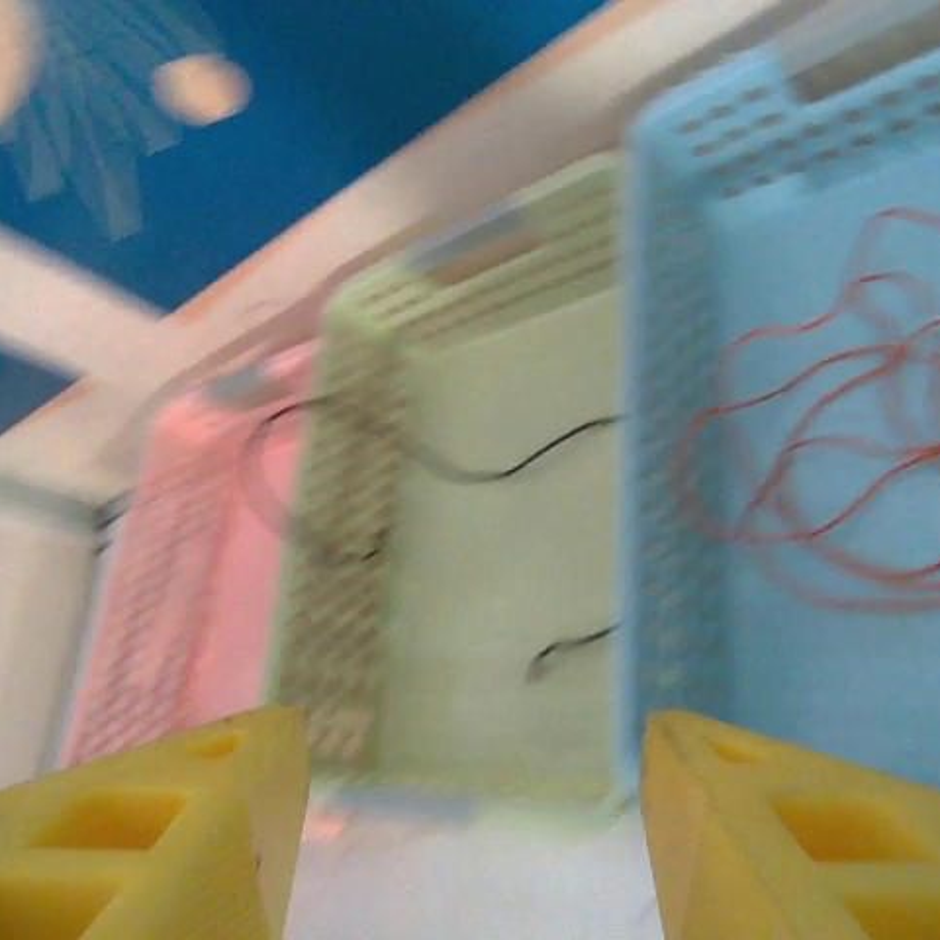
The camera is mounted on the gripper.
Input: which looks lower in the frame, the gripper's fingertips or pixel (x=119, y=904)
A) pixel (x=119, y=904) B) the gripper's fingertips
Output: A
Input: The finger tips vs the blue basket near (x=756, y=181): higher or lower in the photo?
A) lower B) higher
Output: A
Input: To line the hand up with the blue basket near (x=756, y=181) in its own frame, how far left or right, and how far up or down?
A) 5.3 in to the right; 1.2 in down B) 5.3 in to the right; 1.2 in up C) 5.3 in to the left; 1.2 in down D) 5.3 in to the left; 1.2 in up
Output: B
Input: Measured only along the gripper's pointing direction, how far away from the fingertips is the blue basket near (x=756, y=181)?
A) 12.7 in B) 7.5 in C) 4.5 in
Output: A
